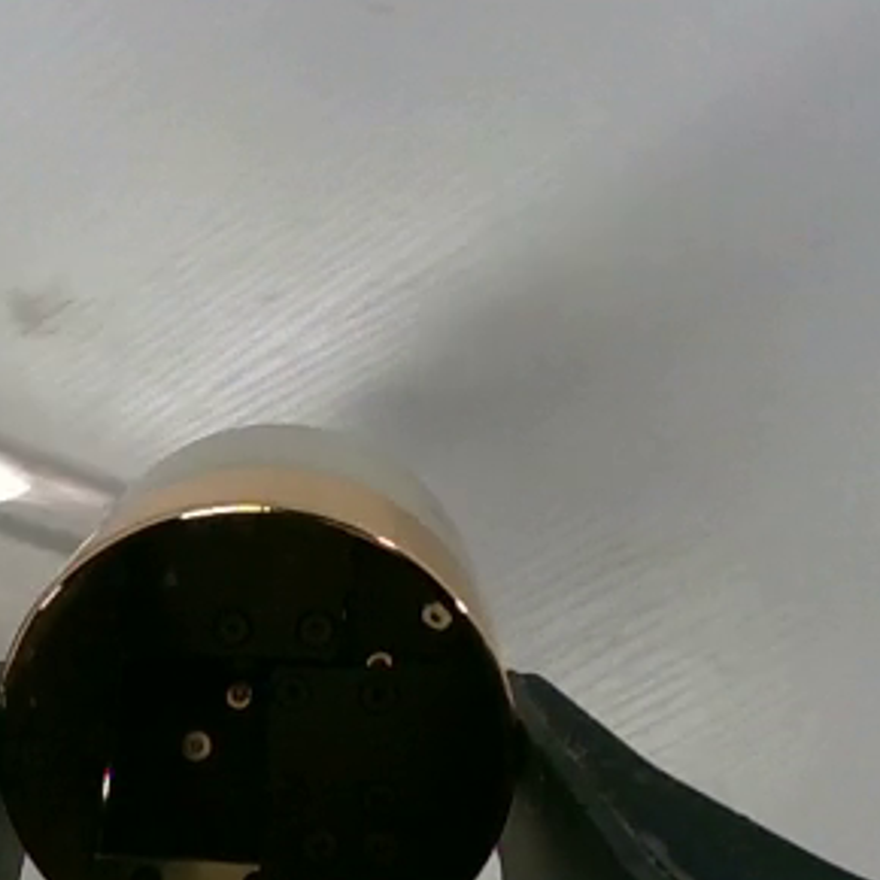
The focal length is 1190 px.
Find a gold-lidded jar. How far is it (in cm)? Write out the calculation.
Pixel: (256, 766)
Edge pixels: (72, 563), (479, 869)
Apparent size = √((479 − 72)² + (869 − 563)²) = 509 px
Physical size ≈ 5.5 cm
Depth = focal length × physical size ÷ apparent size = 1190 × 5.5 ÷ 509 = 12.9 cm
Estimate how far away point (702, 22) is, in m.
0.260
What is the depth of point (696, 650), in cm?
28.9
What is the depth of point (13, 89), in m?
0.280
